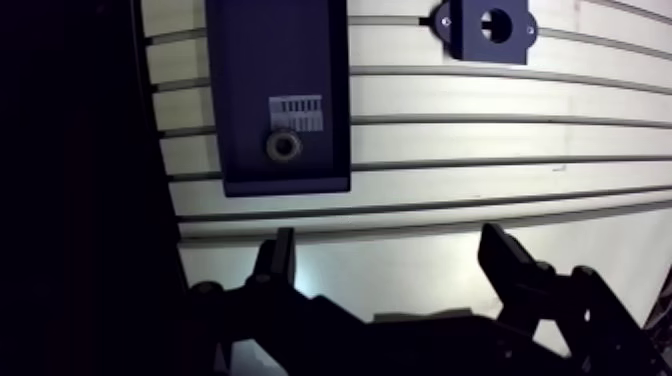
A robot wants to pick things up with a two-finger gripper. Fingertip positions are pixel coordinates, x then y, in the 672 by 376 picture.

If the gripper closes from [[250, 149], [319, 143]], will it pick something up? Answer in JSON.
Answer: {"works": true}

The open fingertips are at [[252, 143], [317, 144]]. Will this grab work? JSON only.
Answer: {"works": true}

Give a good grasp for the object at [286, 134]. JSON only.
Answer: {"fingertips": [[257, 145], [312, 145]]}

